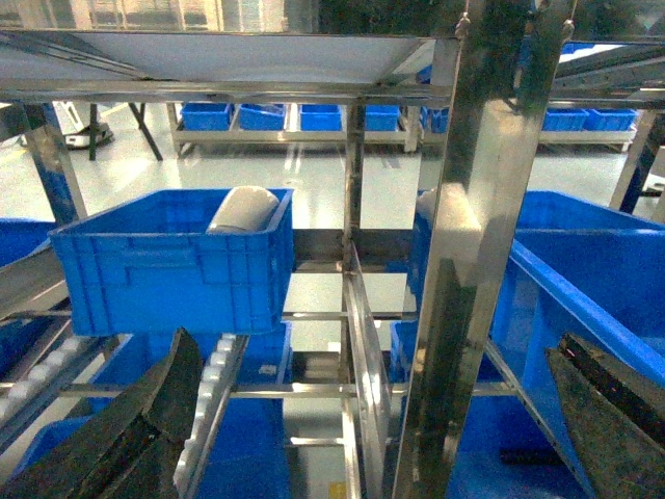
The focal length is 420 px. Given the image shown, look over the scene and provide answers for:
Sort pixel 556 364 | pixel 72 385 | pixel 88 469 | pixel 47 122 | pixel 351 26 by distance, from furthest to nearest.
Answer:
pixel 47 122, pixel 72 385, pixel 351 26, pixel 556 364, pixel 88 469

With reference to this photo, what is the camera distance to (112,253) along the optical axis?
59.6cm

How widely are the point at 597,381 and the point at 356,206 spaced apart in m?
0.93

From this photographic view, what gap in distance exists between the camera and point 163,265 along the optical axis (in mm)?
605

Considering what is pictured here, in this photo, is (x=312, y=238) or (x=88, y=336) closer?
(x=88, y=336)

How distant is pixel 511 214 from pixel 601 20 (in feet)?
0.26

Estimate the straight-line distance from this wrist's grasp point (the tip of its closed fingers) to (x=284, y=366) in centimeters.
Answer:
94.2

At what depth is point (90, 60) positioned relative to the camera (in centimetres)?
27.6

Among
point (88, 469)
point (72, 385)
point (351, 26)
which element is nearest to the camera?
point (88, 469)

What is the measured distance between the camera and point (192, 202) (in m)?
1.01

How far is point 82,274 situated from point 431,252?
58.9cm

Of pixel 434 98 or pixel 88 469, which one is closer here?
pixel 88 469

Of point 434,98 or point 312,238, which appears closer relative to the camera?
point 434,98

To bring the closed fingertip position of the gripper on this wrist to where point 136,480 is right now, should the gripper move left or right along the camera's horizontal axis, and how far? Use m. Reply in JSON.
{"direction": "left", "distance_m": 0.046}

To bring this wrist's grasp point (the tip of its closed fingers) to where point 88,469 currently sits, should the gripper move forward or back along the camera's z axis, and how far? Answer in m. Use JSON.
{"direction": "back", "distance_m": 0.036}

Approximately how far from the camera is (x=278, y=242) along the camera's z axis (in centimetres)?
70.6

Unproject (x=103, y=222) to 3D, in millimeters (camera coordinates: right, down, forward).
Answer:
(-417, -60, 727)

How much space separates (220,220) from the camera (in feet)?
2.89

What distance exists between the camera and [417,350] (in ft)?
0.75

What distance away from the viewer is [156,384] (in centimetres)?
8.2

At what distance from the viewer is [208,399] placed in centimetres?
52.7

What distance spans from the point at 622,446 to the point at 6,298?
1.00 m

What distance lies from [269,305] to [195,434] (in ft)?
0.72

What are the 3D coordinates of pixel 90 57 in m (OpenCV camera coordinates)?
(-0.161, -0.129, 0.267)

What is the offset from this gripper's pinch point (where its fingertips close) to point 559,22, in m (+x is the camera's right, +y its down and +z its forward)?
(0.070, -0.108, 0.051)

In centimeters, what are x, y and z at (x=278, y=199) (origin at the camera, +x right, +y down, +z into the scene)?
(-14.6, -13.6, 97.1)

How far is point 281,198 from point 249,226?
0.17 meters
